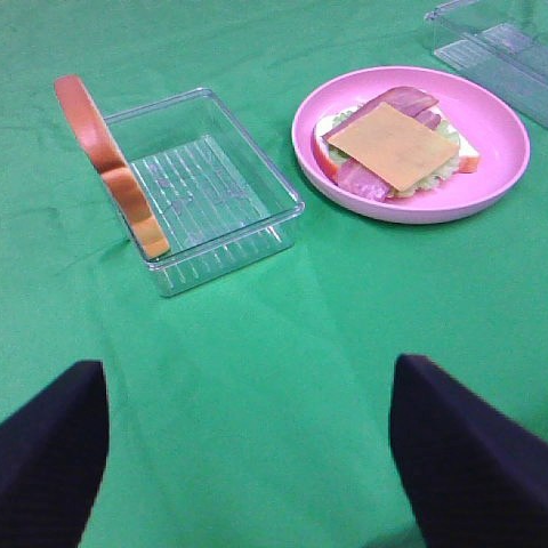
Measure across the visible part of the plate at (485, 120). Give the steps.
Physical size ≈ 20.7 cm
Edges: (293, 144), (529, 144)
Size in the image = 529 - 293 = 236 px
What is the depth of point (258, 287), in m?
0.45
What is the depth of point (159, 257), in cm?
46.9
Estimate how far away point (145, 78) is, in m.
0.65
